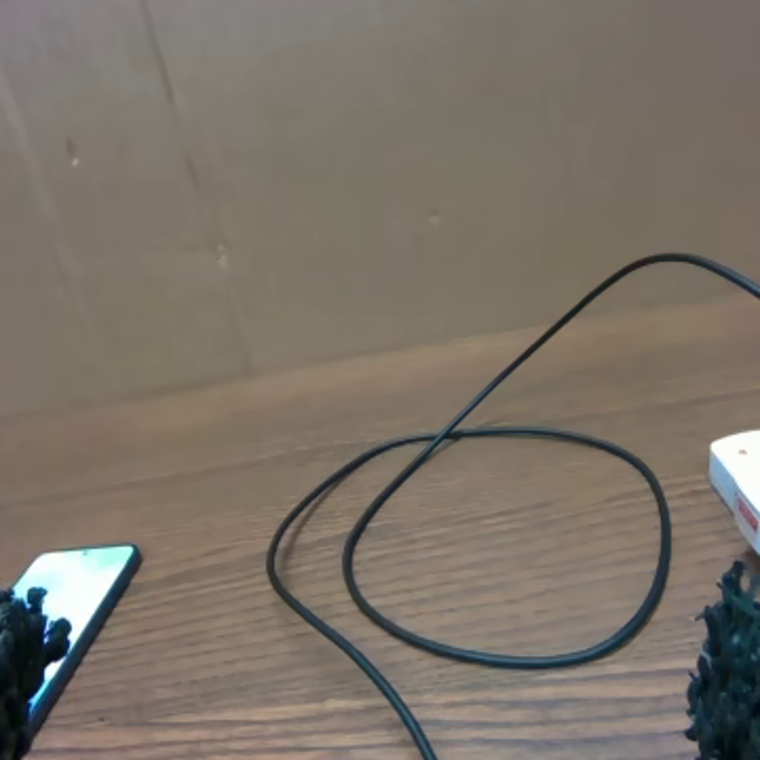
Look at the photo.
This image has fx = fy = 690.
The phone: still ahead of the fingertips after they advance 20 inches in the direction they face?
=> No.
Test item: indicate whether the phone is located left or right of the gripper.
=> Left!
